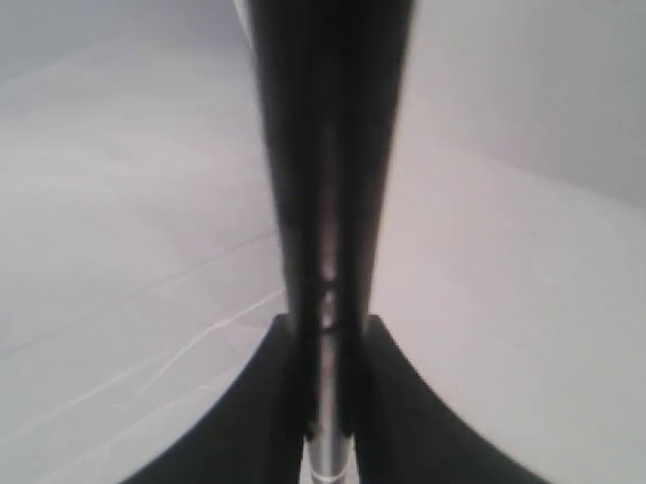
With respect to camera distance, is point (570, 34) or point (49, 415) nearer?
point (570, 34)

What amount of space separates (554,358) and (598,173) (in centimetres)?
7.2

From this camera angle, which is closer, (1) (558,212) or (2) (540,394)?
(1) (558,212)

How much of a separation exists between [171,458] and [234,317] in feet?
1.24

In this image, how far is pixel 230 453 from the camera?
70 millimetres

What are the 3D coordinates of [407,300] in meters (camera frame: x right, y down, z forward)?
(0.039, 0.027, 0.264)

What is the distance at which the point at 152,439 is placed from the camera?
0.44 meters

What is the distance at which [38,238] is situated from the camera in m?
0.35

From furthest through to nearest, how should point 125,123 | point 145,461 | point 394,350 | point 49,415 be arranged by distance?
1. point 145,461
2. point 49,415
3. point 125,123
4. point 394,350

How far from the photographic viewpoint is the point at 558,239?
142 millimetres

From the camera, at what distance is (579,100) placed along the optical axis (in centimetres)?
11.5

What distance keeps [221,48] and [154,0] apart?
0.150 feet

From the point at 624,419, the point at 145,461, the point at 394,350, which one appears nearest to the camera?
the point at 394,350

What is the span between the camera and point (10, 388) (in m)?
0.38

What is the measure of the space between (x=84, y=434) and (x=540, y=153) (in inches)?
15.50

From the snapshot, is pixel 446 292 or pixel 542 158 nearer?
pixel 542 158

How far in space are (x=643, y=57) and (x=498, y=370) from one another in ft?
0.46

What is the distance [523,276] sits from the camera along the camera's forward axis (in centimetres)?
16.5

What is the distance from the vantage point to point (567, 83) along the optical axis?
0.379 feet

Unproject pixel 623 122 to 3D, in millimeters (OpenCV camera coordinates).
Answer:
(58, -23, 108)

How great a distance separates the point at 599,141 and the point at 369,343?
0.06 m

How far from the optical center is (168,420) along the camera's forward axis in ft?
1.46

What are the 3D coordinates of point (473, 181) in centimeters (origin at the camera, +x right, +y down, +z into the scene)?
(4.5, -1.8, 16.6)
